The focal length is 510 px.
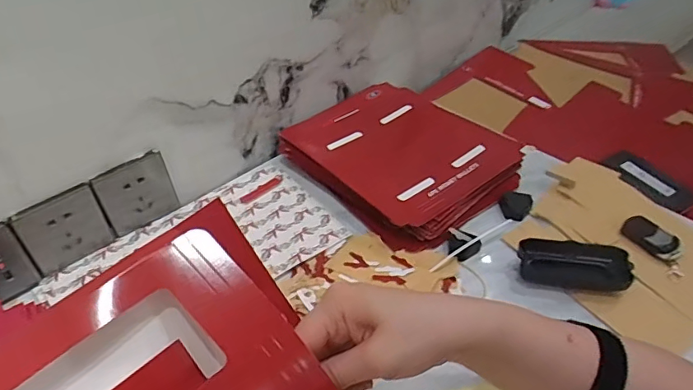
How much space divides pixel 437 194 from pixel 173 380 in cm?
38.8

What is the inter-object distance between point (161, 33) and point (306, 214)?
26.7 cm

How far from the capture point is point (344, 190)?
25.07 inches

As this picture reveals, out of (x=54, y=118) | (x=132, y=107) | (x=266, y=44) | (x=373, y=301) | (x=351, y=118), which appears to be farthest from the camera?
(x=351, y=118)

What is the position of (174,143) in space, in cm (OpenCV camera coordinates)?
(-21.0, -6.3, 61.9)

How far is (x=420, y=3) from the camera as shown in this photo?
81.6 cm

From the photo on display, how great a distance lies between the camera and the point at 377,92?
790 mm

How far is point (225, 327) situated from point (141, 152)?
0.355 m

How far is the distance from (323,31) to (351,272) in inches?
13.60

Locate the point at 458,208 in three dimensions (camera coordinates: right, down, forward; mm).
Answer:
(132, 16, 600)

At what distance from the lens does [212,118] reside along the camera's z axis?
642 millimetres

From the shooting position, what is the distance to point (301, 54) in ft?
2.279

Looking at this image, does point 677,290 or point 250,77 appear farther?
point 250,77

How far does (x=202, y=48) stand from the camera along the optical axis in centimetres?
59.3

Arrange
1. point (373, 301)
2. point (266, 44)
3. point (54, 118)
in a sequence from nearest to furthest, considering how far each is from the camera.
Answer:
point (373, 301) < point (54, 118) < point (266, 44)

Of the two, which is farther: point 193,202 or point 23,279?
point 193,202

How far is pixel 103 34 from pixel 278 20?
209 mm

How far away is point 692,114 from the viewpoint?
926mm

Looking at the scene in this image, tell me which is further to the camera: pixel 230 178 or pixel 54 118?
pixel 230 178

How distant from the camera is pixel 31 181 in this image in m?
0.520

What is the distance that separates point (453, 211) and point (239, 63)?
32.1cm

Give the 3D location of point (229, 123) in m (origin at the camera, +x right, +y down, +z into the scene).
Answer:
(-0.153, -0.094, 0.664)

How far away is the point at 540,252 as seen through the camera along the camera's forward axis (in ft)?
1.851
